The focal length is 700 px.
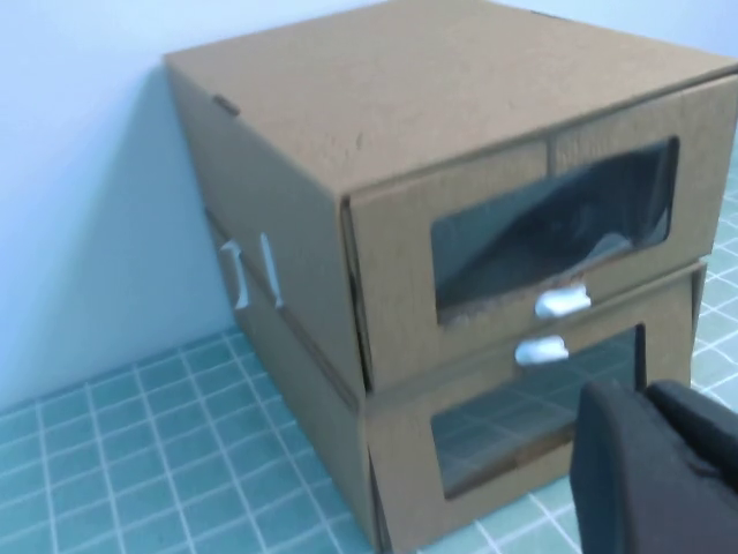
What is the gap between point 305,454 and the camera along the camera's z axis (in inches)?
22.69

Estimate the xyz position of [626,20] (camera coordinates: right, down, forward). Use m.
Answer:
(0.299, -0.299, 0.794)

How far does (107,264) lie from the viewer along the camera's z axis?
661 mm

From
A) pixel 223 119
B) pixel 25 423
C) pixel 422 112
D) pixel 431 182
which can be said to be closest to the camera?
pixel 431 182

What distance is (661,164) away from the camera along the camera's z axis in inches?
17.07

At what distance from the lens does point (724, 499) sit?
0.264 ft

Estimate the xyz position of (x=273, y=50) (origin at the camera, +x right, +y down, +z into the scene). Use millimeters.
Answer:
(-72, -192, 573)

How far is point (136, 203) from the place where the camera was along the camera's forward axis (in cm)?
64.7

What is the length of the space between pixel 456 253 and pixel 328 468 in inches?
9.23

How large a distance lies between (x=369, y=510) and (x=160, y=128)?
380mm

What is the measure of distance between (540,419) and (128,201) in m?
0.407

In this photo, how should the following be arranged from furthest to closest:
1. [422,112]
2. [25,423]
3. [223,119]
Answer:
[25,423] > [223,119] > [422,112]

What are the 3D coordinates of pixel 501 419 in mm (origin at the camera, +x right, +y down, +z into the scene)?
(99, 95, 497)

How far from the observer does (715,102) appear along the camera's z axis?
0.424 meters

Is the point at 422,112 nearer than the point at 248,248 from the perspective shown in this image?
Yes

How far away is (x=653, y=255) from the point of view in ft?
1.534

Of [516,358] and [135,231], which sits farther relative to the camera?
[135,231]

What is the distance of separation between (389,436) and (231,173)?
0.735 ft

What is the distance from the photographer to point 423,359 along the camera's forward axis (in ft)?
1.360

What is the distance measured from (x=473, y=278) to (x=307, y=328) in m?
0.119

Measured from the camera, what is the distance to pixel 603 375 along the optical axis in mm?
525

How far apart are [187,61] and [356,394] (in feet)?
1.063

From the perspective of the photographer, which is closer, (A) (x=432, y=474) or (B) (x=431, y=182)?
(B) (x=431, y=182)
